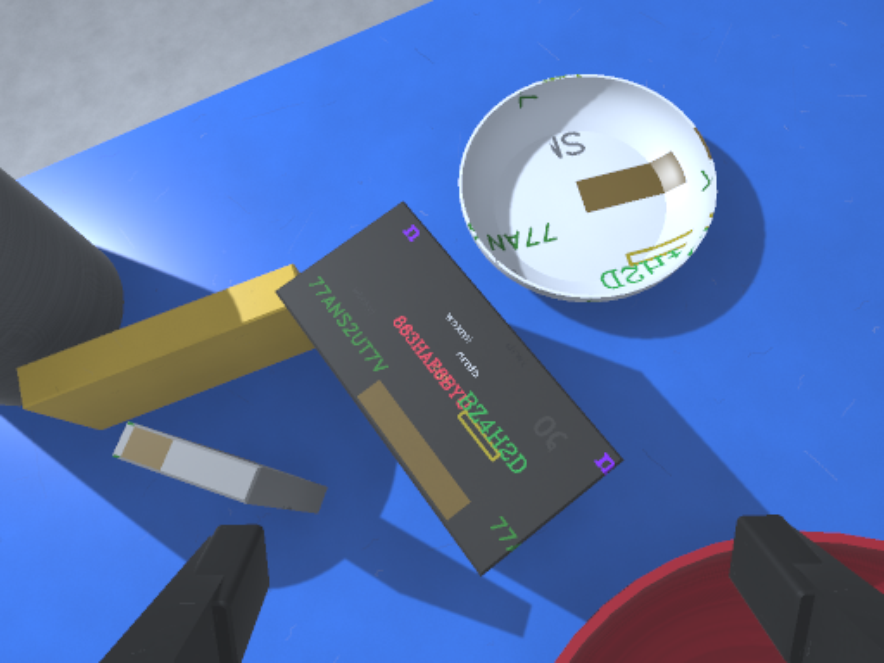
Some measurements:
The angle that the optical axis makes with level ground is 72 degrees.
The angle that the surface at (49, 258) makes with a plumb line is 2 degrees.
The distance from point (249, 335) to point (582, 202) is 151 mm.
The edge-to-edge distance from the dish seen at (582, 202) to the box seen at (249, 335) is 68 mm.
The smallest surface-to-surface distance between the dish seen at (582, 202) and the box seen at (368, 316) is 25 mm.
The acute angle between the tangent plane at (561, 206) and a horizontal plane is 0 degrees.
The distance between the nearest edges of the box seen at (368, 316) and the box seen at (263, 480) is 32 mm.
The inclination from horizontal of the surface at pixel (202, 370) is 90 degrees.
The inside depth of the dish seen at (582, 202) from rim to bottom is 20 mm.
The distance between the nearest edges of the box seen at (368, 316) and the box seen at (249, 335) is 8 mm.
